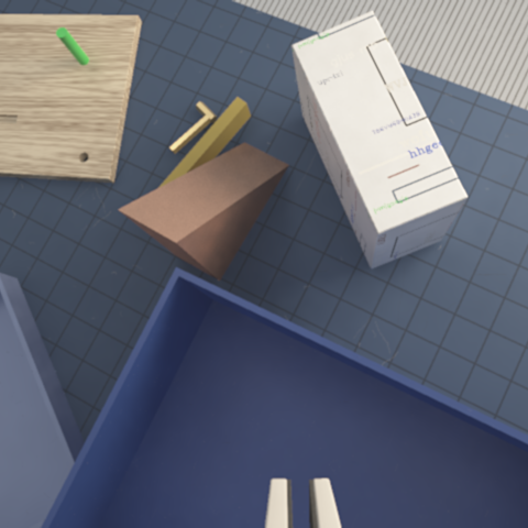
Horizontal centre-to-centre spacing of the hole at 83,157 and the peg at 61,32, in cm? About 9.9cm
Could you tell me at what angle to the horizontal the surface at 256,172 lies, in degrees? About 48 degrees
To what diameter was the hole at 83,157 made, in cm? About 1.0cm
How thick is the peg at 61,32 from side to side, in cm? About 1.0cm
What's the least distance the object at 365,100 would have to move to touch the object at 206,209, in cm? About 2.8cm
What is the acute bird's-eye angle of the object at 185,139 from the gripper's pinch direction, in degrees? About 41 degrees
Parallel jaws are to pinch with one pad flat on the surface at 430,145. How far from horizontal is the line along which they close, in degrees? About 90 degrees
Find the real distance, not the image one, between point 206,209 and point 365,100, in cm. About 13.4cm
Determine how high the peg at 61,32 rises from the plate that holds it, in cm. About 4.5cm
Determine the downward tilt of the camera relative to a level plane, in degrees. About 75 degrees
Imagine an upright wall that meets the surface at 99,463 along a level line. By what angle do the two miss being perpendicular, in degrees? About 90 degrees
